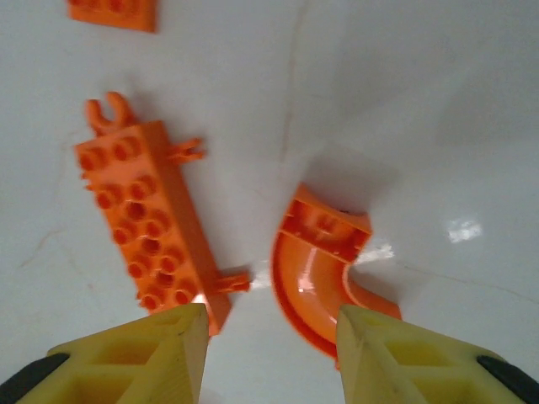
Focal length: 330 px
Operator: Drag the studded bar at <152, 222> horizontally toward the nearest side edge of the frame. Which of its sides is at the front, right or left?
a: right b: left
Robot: b
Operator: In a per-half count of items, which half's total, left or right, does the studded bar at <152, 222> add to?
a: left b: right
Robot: a
